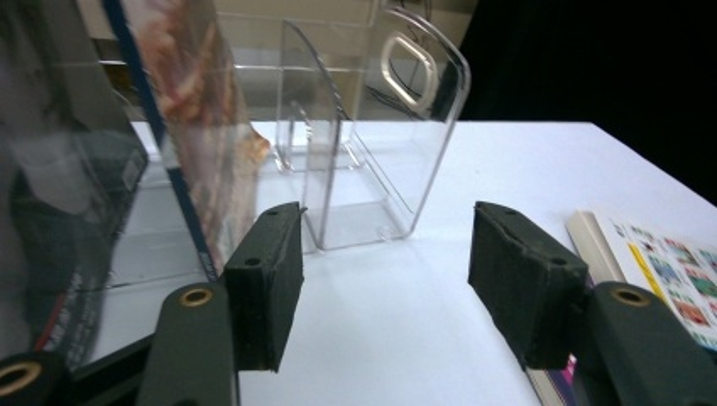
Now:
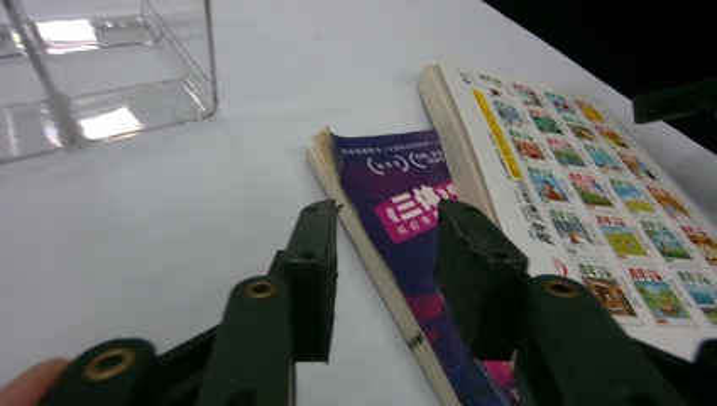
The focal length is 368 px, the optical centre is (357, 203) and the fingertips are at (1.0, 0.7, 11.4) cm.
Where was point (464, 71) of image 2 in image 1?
[616, 223]
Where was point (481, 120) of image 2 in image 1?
[639, 276]
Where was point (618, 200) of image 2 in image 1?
out of view
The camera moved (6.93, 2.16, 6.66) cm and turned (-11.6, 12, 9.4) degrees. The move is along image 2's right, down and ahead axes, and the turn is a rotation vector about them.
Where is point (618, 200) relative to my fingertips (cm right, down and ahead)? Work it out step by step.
In image 1: out of view, so can't triangulate
Depth by eye ~ 24.4 cm
Right of the camera ~ 17.5 cm
Down from the camera ~ -0.2 cm
Offset = (right, down, depth) - fingertips = (17.5, -0.2, 24.4) - (1.0, 0.7, 11.4) = (16.5, -0.9, 13.0) cm
Between the fingers? no
